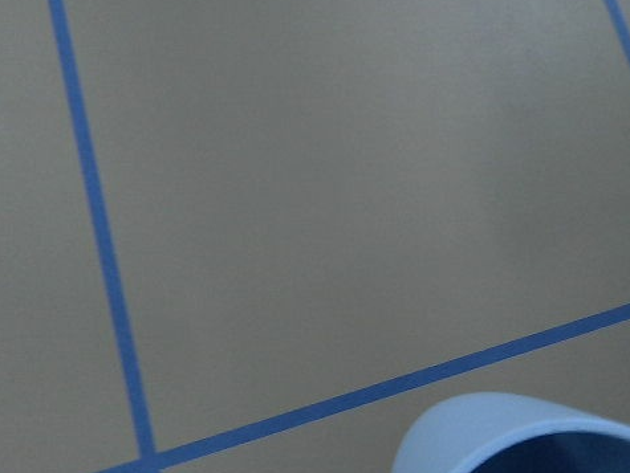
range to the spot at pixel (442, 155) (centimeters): 42.8
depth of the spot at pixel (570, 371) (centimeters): 40.3
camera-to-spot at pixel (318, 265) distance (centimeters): 41.3
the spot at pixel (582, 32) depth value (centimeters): 44.9
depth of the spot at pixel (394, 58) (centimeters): 44.1
